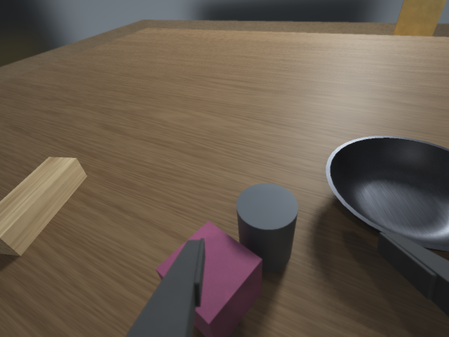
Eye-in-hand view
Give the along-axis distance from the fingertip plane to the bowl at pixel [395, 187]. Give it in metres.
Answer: 0.097m
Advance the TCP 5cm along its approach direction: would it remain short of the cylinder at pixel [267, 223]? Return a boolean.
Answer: False
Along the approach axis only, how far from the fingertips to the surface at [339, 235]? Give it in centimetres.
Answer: 6.7cm
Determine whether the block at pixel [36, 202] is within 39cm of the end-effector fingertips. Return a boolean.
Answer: True
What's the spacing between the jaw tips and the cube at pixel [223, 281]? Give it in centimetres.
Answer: 4.0cm
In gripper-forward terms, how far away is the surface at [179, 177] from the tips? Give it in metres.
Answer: 0.138m
